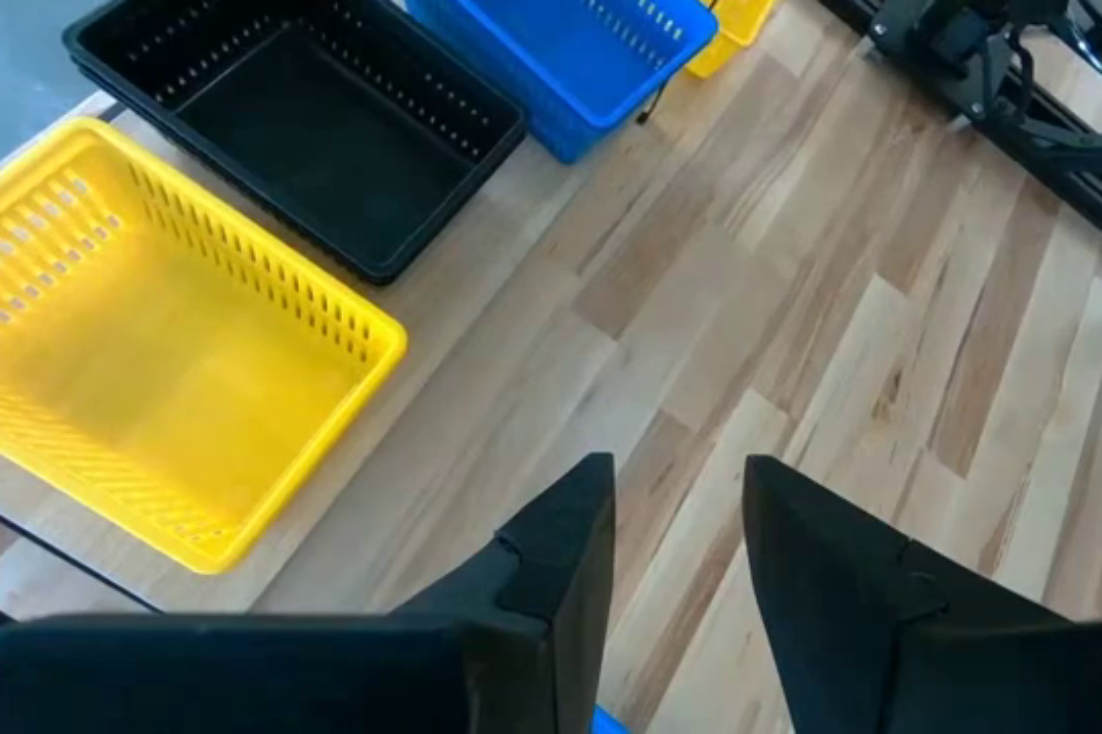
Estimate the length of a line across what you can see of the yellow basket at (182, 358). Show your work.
Physical size ≈ 13.2 cm
Edges: (46, 479), (231, 209)
Size in the image = sqrt((231 - 46)^2 + (479 - 209)^2) = 327 px
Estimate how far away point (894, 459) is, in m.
0.472
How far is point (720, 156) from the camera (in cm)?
49.7
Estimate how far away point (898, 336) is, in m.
0.504
